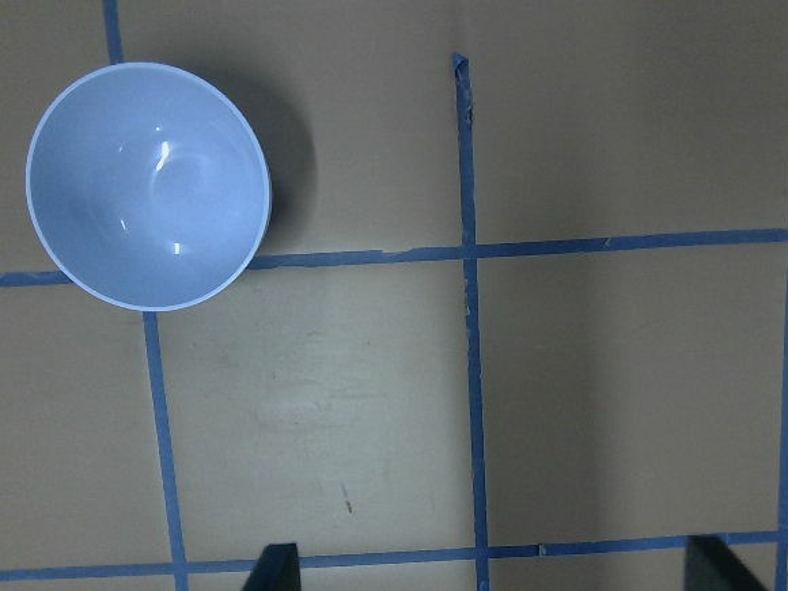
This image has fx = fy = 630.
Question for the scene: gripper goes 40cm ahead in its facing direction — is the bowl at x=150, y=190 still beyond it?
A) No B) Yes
A) No
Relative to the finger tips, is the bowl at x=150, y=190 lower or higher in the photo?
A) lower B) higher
B) higher
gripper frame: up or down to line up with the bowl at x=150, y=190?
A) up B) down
A) up
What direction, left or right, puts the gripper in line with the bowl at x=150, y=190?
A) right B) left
B) left
